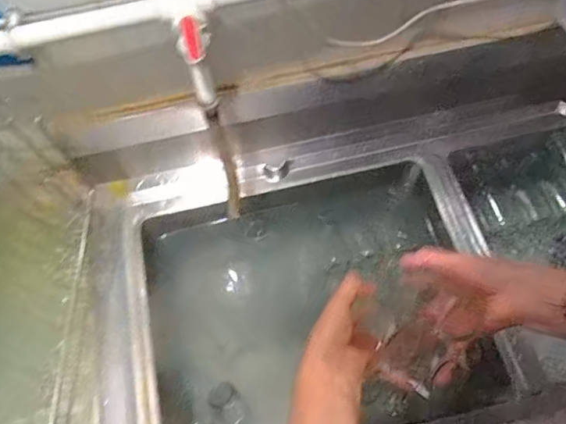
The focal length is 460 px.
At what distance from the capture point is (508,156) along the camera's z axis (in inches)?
34.43

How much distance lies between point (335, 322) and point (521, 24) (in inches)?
21.88

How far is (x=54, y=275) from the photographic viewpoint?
2.073ft

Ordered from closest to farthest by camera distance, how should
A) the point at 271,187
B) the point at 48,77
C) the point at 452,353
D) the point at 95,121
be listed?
1. the point at 452,353
2. the point at 48,77
3. the point at 95,121
4. the point at 271,187

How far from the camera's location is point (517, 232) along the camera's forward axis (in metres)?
0.846

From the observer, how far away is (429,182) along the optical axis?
2.595ft

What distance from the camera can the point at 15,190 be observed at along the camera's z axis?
24.60 inches

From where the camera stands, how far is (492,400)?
65.0 centimetres

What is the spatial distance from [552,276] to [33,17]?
0.621 meters

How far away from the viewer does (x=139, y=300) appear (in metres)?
0.716

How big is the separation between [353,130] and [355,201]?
0.407 ft

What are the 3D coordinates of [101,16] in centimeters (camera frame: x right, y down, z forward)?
(-20.8, -22.5, 53.1)

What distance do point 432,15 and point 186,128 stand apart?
1.325 feet

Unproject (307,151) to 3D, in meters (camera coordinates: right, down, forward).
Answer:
(0.044, -0.107, 0.812)

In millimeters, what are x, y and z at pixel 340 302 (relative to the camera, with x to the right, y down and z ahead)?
(58, 91, 462)

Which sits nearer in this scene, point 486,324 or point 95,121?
point 486,324

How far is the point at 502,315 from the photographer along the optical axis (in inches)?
18.14

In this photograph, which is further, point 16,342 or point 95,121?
point 95,121

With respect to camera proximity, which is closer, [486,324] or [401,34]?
[486,324]

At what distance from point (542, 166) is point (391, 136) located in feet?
0.985

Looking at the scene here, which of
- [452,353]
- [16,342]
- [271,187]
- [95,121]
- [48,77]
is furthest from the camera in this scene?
[271,187]

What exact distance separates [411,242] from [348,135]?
0.725ft

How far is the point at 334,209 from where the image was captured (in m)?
0.841
